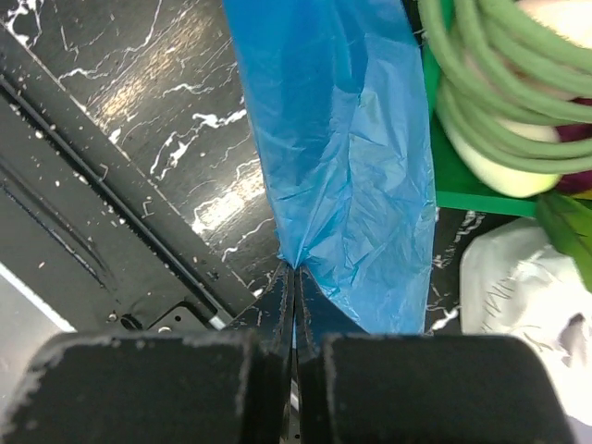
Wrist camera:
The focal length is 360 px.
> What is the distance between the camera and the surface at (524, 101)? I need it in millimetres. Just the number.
220
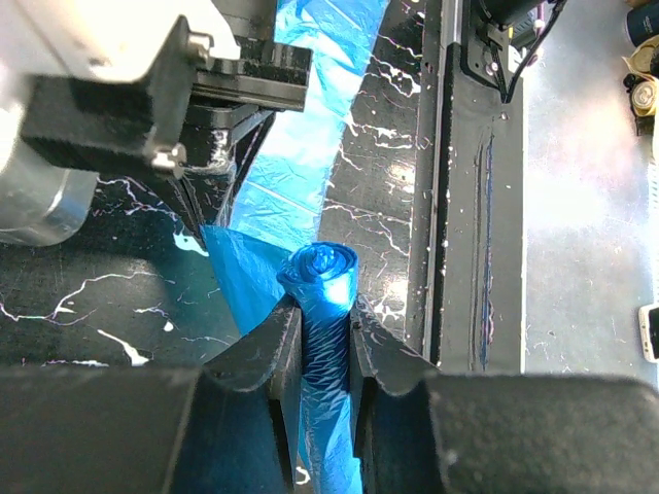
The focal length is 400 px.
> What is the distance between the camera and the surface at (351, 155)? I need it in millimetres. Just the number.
345
